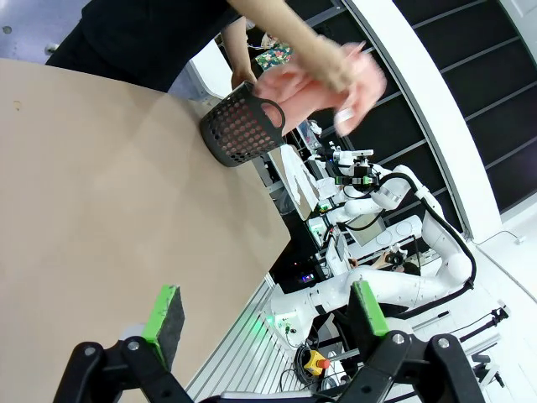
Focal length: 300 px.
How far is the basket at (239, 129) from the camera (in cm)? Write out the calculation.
Actual size: about 20.4 cm
Edges: (221, 101), (265, 153)
Apparent size = sqrt((265 - 221)^2 + (153 - 101)^2) = 68 px
Depth = focal length * actual size / apparent size = 300 * 20.4 / 68 = 90.0 cm
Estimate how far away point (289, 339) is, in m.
1.037
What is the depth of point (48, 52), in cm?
147.4
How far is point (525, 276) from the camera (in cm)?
248.4
